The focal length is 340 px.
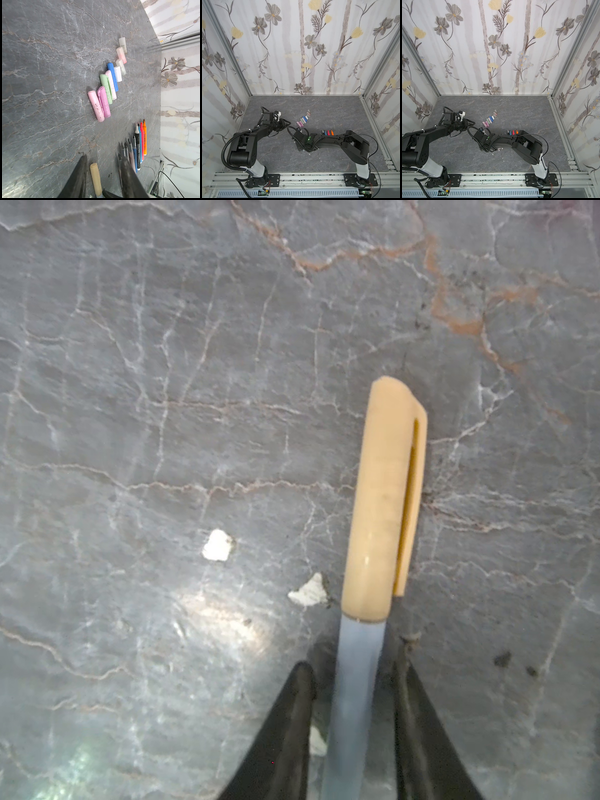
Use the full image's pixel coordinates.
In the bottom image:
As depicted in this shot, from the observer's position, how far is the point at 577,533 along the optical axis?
0.085 meters

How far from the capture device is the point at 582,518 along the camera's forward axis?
8.5 cm

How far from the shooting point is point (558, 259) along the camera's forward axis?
85mm

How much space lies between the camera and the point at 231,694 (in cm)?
10.3

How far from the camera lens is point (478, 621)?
0.090 m

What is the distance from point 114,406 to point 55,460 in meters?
0.023

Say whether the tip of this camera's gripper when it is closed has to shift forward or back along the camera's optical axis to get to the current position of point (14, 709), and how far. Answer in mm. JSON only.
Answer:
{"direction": "forward", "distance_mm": 18}

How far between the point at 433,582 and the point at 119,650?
0.305 feet

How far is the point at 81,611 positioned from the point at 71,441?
1.83 inches

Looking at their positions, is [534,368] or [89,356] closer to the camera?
[534,368]

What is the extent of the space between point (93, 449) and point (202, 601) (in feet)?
0.171

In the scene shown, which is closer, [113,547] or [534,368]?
[534,368]

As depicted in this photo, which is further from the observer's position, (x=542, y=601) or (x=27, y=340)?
(x=27, y=340)

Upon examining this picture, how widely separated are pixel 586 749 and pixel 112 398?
0.538 ft

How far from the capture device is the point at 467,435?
0.090 metres

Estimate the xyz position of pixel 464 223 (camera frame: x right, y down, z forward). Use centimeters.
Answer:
(4.7, -7.3, 8.9)

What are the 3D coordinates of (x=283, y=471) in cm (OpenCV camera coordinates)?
(-0.4, -0.8, 9.9)

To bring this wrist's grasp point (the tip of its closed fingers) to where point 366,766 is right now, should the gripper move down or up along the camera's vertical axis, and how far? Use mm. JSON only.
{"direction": "down", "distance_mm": 22}

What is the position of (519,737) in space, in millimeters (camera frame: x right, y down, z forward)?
(62, 62, 88)

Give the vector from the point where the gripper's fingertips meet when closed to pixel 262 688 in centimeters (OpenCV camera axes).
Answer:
(-2.4, 0.2, 0.6)

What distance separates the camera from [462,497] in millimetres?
90

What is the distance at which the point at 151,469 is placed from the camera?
0.105m

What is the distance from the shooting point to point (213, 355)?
102 millimetres

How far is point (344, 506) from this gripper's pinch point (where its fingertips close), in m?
0.047

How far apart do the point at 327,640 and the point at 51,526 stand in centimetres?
8.6
